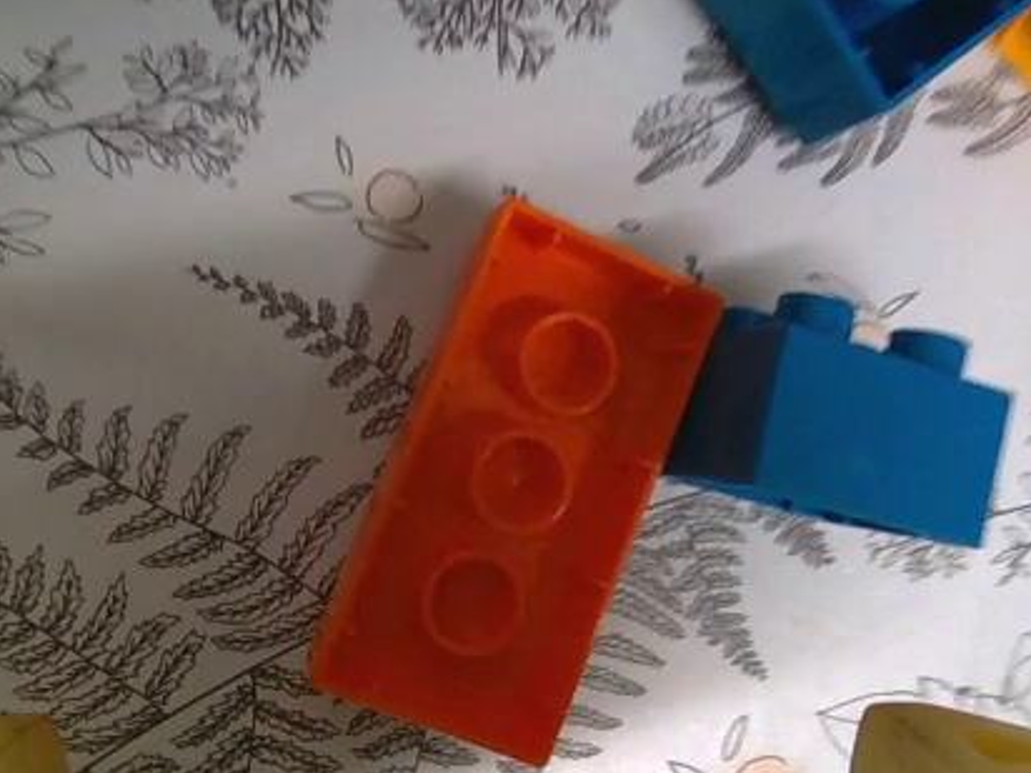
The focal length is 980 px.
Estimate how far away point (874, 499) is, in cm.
11.0
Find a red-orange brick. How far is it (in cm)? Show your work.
Location: (514, 481)
Edge pixels: (423, 723), (610, 243)
Span in the image = √((610 − 423)² + (723 − 243)²) = 515 px
Physical span ≈ 6.3 cm
Distance from the camera = focal length × physical span / span in the image = 980 × 6.3 / 515 = 12.0 cm
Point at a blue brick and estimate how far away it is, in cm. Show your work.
Location: (844, 421)
Edge pixels: (698, 372), (999, 458)
Span in the image = √((999 − 698)² + (458 − 372)²) = 313 px
Physical span ≈ 3.6 cm
Distance from the camera = focal length × physical span / span in the image = 980 × 3.6 / 313 = 11.3 cm
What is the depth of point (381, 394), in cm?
13.0
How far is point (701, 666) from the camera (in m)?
0.14
